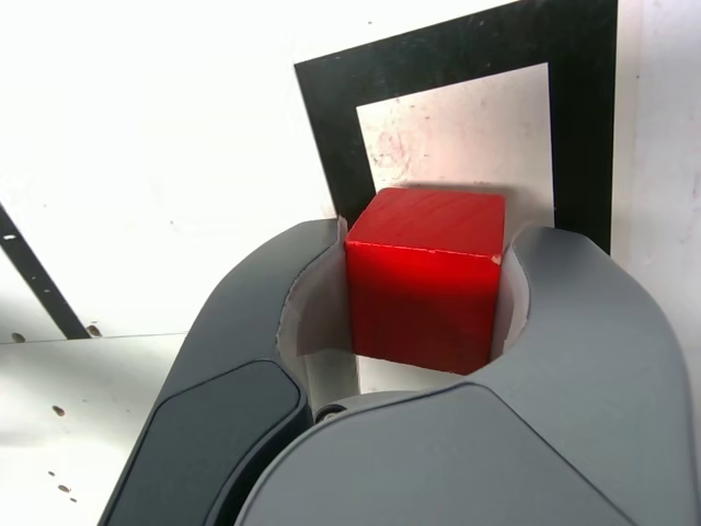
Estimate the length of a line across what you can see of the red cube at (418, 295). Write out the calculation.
True size ≈ 5.4 cm
Edge pixels: (413, 364), (428, 189)
Apparent size = √((428 - 413)² + (364 - 189)²) = 176 px
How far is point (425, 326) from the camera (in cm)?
11.2
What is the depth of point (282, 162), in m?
0.165
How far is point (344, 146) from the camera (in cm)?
15.7
